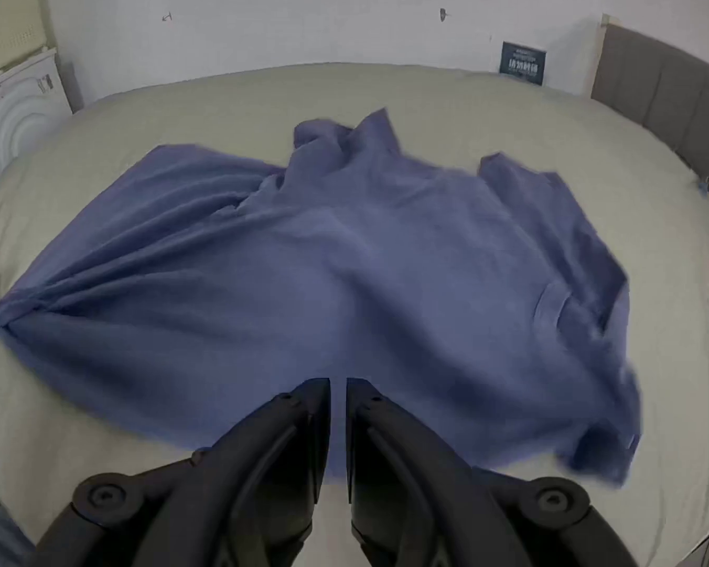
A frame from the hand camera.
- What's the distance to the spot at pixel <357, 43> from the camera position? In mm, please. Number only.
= 754
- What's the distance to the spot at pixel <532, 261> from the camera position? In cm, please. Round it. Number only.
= 23
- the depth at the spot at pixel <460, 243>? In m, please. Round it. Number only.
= 0.24
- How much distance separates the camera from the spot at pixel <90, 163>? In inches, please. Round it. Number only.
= 15
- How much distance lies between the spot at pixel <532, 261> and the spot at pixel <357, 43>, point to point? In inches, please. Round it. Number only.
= 37
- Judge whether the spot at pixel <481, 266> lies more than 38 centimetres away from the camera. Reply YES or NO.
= NO
